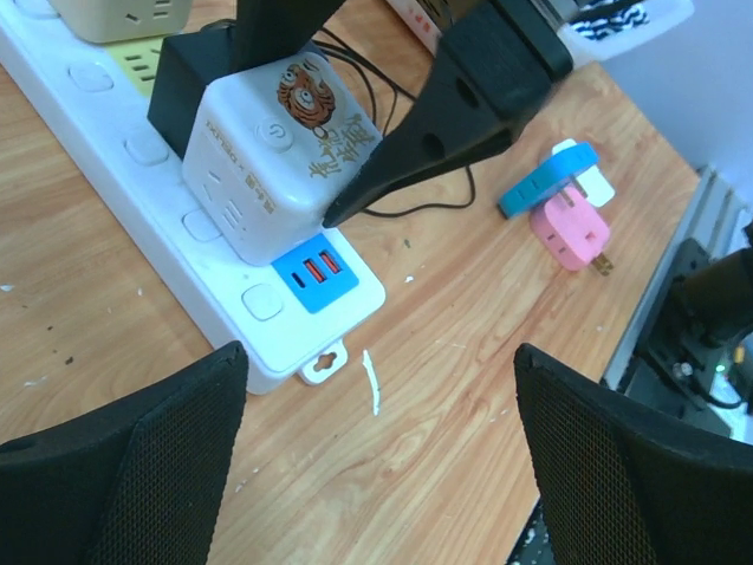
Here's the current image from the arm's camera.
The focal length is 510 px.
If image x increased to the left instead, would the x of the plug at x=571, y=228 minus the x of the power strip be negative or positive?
Negative
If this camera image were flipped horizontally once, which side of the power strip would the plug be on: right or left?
Left
